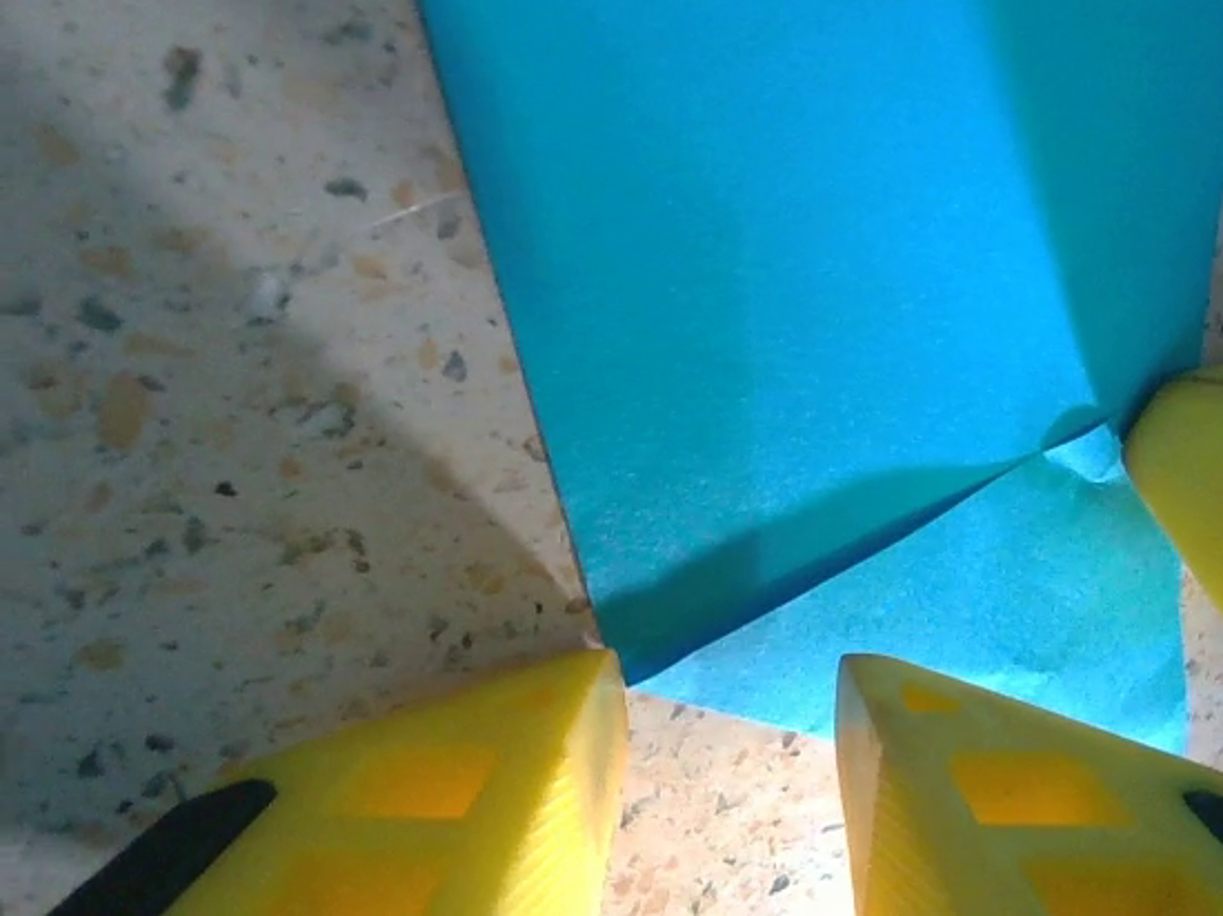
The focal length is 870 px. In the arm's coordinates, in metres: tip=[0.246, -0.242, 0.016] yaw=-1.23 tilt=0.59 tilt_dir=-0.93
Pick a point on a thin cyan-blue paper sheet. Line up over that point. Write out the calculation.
Thin cyan-blue paper sheet: at (848, 136)
Going straight down, the gripper lands at: (693, 668)
Gap right in the image ~ 0.019 m
Gap up in the image ~ 0.058 m
Image right, in the arm's axes = (cos(yaw), sin(yaw)) = (cos(-1.23), sin(-1.23)) = (0.334, -0.942)
Image up, in the arm's axes = (-sin(yaw), cos(yaw)) = (0.942, 0.334)
Move = gap right * image right + gap up * image up = 0.019 * (0.334, -0.942) + 0.058 * (0.942, 0.334) = (0.061, 0.001) m
Goal = tip + move = (0.246, -0.242) + (0.061, 0.001) = (0.307, -0.241) m
Distance to move = sqrt(0.061**2 + 0.001**2) = 0.061 m
Lined up to begin with (within 0.02 m)? 0.061 >= 0.02, so no
